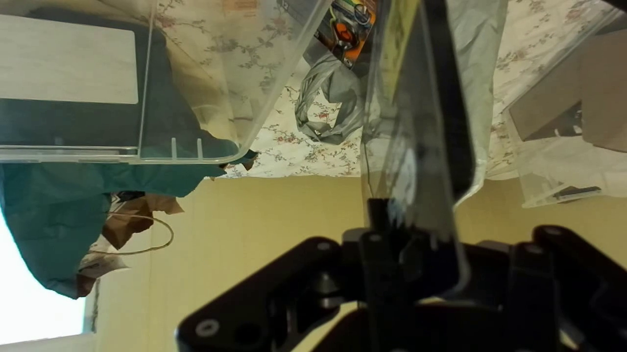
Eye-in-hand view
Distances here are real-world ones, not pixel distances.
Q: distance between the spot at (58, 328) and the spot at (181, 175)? ~0.847 meters
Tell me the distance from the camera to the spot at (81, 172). ~0.427 meters
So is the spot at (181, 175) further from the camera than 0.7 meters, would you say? No
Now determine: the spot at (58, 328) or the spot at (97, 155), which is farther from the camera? The spot at (58, 328)
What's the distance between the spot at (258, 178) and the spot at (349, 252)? ~1.138 meters
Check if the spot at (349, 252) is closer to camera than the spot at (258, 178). Yes
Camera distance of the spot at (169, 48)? ~0.598 meters
